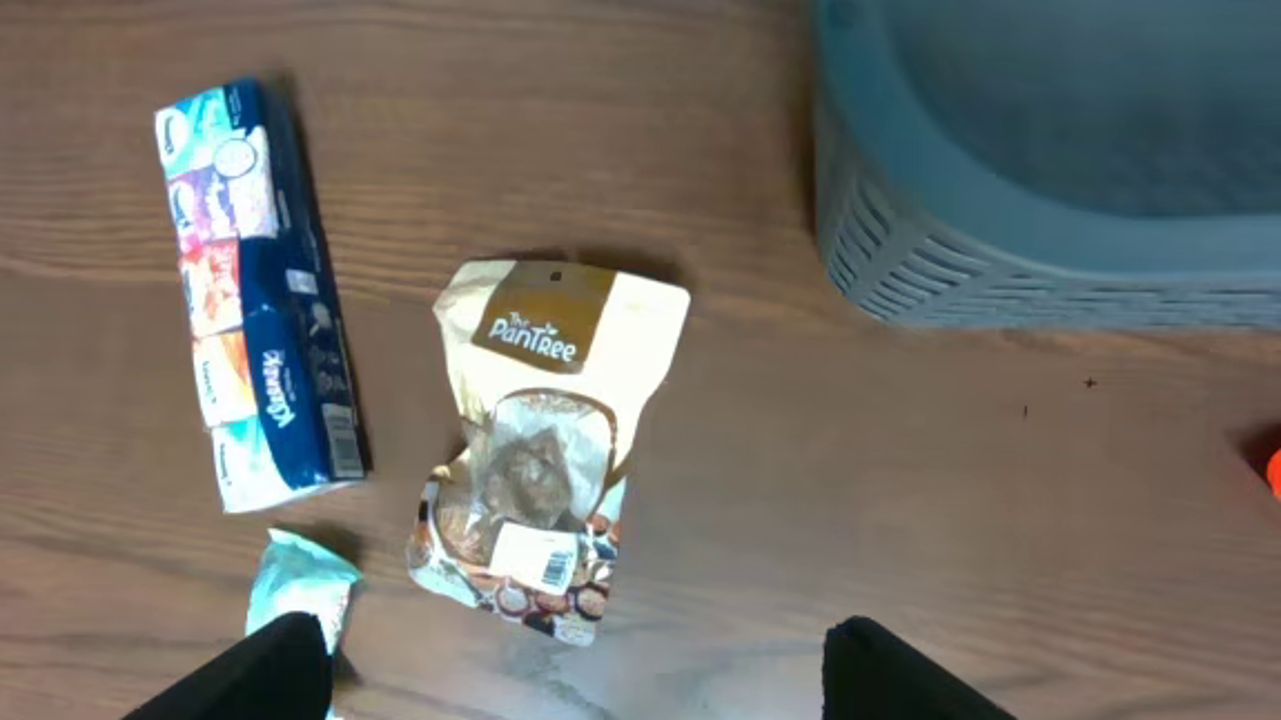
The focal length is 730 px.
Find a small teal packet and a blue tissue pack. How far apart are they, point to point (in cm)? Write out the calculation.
Small teal packet: at (304, 587), depth ≈ 42.4 cm
Blue tissue pack: at (257, 286), depth ≈ 42.9 cm
Difference across the image ≈ 18.0 cm
Depth difference = 42.9 - 42.4 = 0.5 cm
Total distance = √(difference across the image² + depth difference²) = √(18.0² + 0.5²) = 18.0 cm
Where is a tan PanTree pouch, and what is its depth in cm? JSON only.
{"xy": [535, 442], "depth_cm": 43.3}
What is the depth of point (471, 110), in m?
0.488
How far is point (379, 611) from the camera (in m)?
0.462
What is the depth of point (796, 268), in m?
0.443
